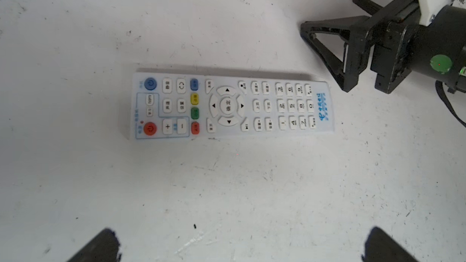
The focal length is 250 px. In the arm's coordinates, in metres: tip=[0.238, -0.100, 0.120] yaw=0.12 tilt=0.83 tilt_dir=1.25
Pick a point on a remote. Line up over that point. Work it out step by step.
Remote: pixel (189, 106)
Where the gripper would land: (174, 204)
Offset right in the image ~ 0.009 m
Offset up in the image ~ 0.071 m
Image right, in the arm's axes = (cos(yaw), sin(yaw)) = (cos(0.12), sin(0.12)) = (0.993, 0.120)
Image up, in the arm's axes = (-sin(yaw), cos(yaw)) = (-0.120, 0.993)
Move = offset right * image right + offset up * image up = 0.009 * (0.993, 0.120) + 0.071 * (-0.120, 0.993) = (0.000, 0.072) m
New position = tip + move = (0.238, -0.100) + (0.000, 0.072) = (0.238, -0.028) m
Length of the move = sqrt(0.000**2 + 0.072**2) = 0.072 m
Lined up before the move (within 0.02 m)? 0.072 >= 0.02, so no
